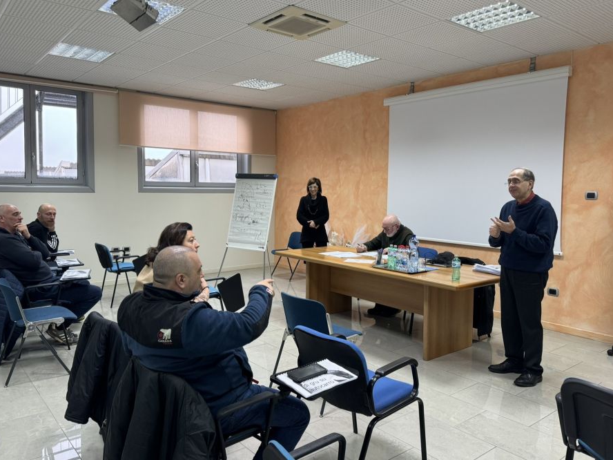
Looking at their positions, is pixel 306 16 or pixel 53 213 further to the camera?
pixel 53 213

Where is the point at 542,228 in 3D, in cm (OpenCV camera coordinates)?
(166, -1, 344)

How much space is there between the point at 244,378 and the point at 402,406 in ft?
2.66

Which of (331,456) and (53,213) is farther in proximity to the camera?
(53,213)

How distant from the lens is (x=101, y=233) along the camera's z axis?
6.92m

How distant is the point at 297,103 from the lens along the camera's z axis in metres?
8.05

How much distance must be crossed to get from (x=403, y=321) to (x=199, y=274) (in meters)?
3.65

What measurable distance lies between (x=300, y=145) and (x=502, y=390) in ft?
18.6

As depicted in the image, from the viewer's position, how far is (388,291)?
473 centimetres

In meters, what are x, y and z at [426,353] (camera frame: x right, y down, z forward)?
(1.00, 1.03, 4.07)

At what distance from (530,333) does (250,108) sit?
20.1 feet

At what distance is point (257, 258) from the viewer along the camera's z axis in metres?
8.77

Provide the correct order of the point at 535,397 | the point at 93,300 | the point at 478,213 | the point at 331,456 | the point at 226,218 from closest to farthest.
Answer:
the point at 331,456 < the point at 535,397 < the point at 93,300 < the point at 478,213 < the point at 226,218

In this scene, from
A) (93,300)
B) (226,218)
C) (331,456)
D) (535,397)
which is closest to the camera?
(331,456)

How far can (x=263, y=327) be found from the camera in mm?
2003

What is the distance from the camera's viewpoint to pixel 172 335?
1771mm

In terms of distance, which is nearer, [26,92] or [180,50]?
[180,50]

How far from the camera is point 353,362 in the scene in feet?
7.11

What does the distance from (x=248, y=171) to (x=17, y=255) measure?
5.00 m

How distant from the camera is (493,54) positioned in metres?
5.11

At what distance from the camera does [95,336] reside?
2.34m

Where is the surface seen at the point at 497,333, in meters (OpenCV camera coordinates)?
(1.94, 1.05, 4.96)

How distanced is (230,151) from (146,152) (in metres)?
1.38
